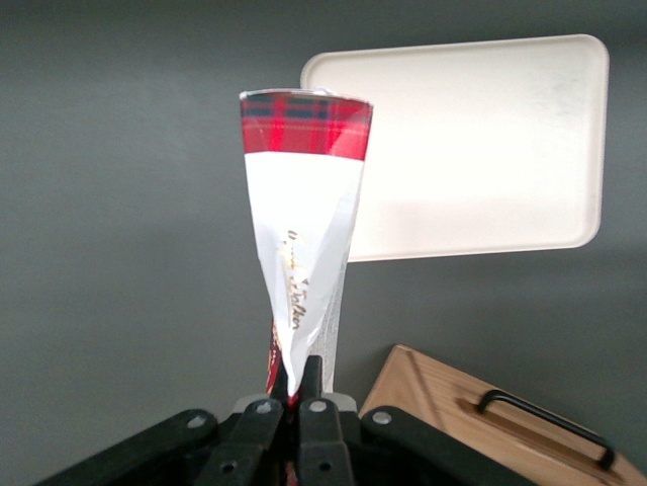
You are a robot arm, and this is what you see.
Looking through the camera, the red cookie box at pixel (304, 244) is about five inches away.
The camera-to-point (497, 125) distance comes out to twenty inches.
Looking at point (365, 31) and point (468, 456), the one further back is point (365, 31).
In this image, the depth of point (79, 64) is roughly nineteen inches.
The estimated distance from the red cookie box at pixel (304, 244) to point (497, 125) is eighteen inches.
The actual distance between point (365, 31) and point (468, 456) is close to twenty inches.
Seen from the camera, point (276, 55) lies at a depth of nineteen inches.
